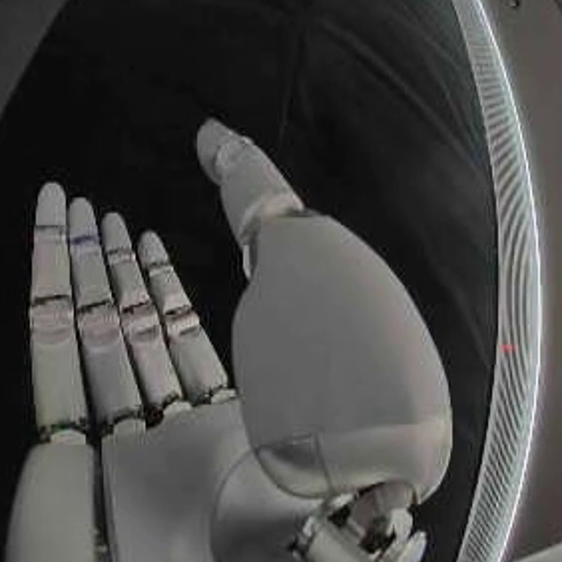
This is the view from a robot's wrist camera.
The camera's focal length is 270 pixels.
Measured in 3D, the distance from point (447, 287) to point (321, 16) is 931 mm.
Measured in 3D, the distance from point (274, 22) to point (228, 32) is 177 mm.
Measured in 3D, the distance from point (445, 112) to point (144, 200) is 1362 mm.
The distance between the lens and point (445, 112) is 1101 mm.
